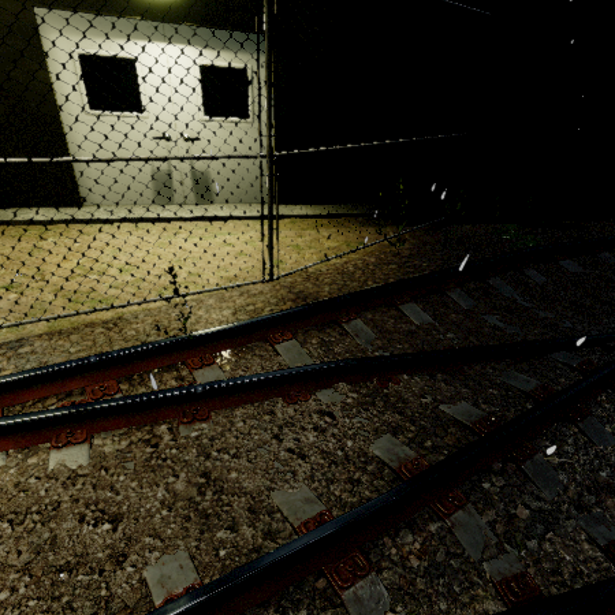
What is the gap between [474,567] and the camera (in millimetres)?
2209

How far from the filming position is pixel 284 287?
202 inches

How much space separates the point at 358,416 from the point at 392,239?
4.54 meters

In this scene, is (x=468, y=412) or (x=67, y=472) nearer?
(x=67, y=472)

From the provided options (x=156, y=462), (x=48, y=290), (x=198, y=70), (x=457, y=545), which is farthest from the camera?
(x=198, y=70)

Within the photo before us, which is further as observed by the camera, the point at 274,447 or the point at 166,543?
the point at 274,447

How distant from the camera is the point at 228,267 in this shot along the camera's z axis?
5973mm

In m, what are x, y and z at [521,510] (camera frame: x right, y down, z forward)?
(1.33, 1.27, 2.49)

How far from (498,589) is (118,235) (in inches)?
253

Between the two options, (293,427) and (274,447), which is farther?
(293,427)

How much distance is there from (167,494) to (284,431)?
0.85m

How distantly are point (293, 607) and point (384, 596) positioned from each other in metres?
0.46

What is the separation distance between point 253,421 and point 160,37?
599 centimetres

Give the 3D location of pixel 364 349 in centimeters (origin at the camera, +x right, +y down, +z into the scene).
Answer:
(54, 40, 400)

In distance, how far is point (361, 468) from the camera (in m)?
2.79

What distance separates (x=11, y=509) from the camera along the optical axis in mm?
2569

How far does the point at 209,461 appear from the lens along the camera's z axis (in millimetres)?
2851

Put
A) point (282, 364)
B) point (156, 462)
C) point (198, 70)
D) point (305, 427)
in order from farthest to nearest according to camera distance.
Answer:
1. point (198, 70)
2. point (282, 364)
3. point (305, 427)
4. point (156, 462)

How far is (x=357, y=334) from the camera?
4171 mm

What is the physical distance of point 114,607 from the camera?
207 centimetres

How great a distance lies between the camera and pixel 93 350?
12.9 ft

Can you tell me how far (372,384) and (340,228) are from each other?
175 inches

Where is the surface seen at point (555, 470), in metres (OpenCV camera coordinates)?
(1.71, 1.13, 2.76)
